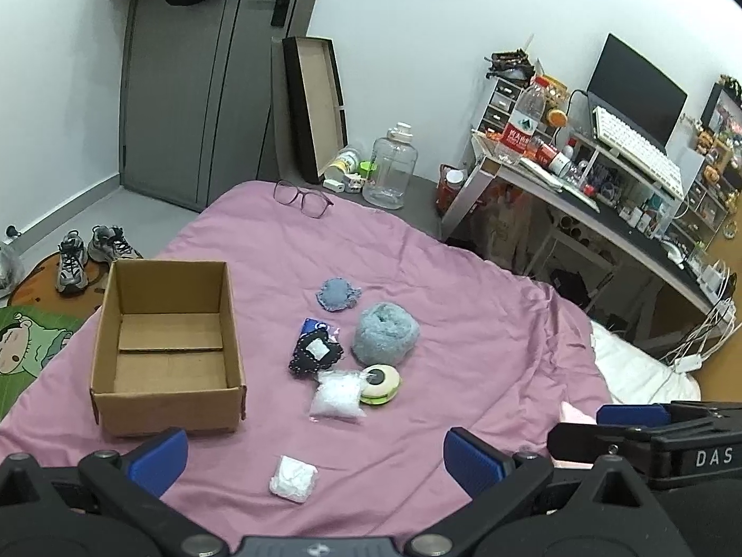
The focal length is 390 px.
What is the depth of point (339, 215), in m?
0.811
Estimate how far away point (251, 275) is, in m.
0.631
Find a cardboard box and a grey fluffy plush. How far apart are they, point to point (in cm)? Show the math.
Cardboard box: at (167, 362), depth: about 47.5 cm
Grey fluffy plush: at (387, 331), depth: about 50.9 cm
Difference in the image plane: about 28.5 cm
Depth difference = 50.9 - 47.5 = 3.4 cm
Distance = sqrt(difference in the image plane^2 + depth difference^2) = sqrt(28.5^2 + 3.4^2) = 28.7 cm
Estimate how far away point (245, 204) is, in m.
0.773
